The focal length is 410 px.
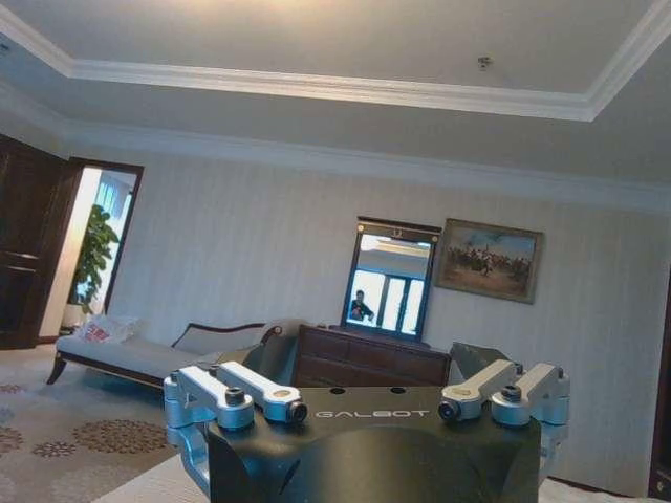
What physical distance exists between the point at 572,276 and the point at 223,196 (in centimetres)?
317.2

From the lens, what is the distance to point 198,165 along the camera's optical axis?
4.105m

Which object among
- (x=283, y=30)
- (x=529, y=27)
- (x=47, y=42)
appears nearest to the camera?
(x=529, y=27)

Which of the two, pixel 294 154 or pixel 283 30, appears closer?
pixel 283 30

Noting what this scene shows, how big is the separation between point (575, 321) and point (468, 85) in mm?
2030

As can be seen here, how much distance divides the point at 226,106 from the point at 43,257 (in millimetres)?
2552

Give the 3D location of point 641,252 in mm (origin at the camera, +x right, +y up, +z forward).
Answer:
(2419, 37, 3262)

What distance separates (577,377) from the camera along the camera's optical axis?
319.1 centimetres

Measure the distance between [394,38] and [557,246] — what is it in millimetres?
2158

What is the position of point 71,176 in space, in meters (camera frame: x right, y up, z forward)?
(-2.794, 0.844, 4.313)

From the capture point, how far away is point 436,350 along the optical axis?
10.402 feet

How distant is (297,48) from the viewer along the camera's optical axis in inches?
102.61

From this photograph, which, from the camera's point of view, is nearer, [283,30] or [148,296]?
[283,30]

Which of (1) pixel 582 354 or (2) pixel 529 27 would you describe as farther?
(1) pixel 582 354

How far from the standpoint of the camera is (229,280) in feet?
12.667

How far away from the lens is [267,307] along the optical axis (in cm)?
375.2

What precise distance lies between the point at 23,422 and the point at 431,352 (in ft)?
8.688

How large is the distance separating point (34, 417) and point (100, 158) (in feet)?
9.053

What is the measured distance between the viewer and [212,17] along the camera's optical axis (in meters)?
2.459

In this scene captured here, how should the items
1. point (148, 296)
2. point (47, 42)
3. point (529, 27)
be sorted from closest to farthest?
point (529, 27)
point (47, 42)
point (148, 296)

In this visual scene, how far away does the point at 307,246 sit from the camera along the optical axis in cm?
377.3

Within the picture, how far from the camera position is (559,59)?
7.368 feet

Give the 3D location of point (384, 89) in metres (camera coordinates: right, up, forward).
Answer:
(0.320, 1.141, 2.809)
